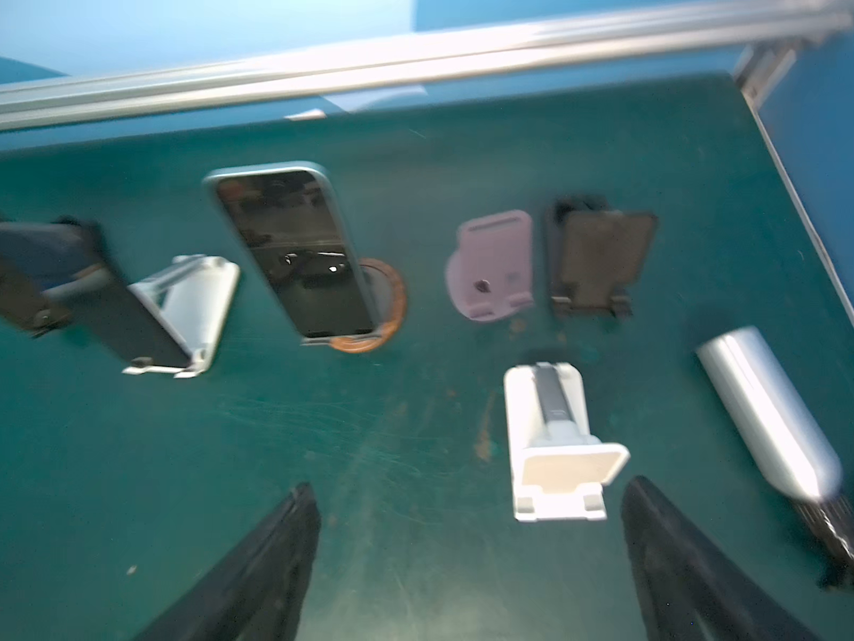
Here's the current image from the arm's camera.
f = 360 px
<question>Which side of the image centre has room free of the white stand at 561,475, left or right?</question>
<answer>Left</answer>
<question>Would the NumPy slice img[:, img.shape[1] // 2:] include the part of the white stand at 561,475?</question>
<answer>Yes</answer>
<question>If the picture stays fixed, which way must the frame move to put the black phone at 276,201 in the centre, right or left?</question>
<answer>Left</answer>
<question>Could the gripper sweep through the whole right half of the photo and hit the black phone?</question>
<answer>No</answer>
